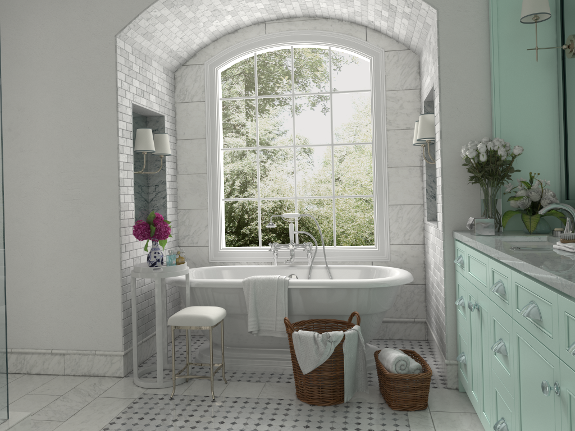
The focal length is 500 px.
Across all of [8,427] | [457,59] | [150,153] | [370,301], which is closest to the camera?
[8,427]

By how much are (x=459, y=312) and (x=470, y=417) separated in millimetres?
657

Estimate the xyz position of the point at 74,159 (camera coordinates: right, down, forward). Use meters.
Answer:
(-1.74, -0.29, 4.06)

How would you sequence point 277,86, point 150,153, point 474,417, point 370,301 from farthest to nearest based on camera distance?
point 277,86 > point 150,153 > point 370,301 > point 474,417

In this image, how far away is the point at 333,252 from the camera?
4.93m

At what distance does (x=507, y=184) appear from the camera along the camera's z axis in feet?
11.2

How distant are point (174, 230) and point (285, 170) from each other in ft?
17.3

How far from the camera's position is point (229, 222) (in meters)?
10.4

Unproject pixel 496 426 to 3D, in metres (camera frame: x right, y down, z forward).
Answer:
(0.98, 1.09, 2.34)

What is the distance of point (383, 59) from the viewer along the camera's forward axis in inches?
191

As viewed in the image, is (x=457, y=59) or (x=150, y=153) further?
(x=150, y=153)

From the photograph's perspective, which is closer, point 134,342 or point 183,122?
point 134,342

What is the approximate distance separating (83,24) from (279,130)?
632 cm

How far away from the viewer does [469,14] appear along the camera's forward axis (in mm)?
3569

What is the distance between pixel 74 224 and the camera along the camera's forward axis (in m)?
4.06

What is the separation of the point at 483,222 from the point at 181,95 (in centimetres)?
334

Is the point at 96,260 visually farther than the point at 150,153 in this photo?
No

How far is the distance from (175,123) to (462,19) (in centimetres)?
296

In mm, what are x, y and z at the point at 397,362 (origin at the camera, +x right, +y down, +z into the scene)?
(725, 1102, 3267)

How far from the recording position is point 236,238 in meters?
10.3

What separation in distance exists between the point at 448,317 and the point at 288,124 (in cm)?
707

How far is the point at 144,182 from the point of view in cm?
486

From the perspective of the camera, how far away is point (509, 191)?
3374 mm
